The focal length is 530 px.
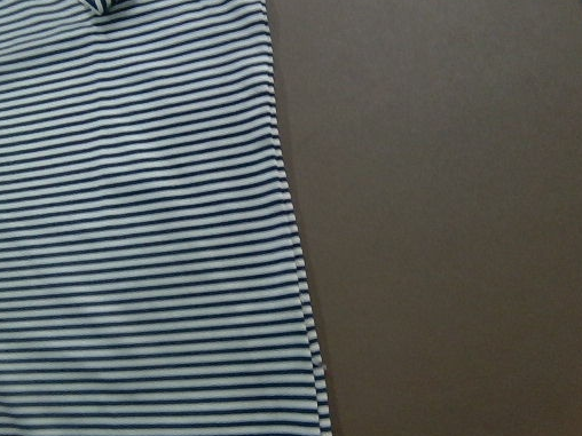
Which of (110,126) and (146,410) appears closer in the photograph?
(146,410)

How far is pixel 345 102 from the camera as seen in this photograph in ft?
0.953

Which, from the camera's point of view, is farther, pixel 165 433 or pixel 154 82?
pixel 154 82

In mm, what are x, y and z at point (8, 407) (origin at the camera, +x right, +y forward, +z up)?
(-164, 299, -110)

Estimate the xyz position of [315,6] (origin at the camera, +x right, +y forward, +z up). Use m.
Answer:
(0.014, 0.303, 0.120)

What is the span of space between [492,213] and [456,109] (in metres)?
0.057

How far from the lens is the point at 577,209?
259 mm

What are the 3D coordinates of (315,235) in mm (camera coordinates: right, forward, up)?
(13, 283, -9)

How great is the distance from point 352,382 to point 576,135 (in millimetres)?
164

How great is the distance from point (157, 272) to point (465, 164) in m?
0.174

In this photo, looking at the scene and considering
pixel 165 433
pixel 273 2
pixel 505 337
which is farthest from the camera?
pixel 273 2

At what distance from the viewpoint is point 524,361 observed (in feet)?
0.832

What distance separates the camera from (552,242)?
259mm

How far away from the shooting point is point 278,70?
0.302 meters

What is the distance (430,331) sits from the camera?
0.867ft

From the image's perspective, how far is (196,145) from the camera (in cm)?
30.3

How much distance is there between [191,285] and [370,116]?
0.134 m

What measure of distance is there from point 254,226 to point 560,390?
167 millimetres

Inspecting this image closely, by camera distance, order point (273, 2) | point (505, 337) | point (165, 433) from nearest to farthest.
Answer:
point (505, 337) → point (165, 433) → point (273, 2)

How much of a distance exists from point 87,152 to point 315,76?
0.143 meters

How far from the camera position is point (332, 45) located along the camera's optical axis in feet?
0.974

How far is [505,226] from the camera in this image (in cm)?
26.4

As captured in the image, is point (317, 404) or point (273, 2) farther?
point (273, 2)
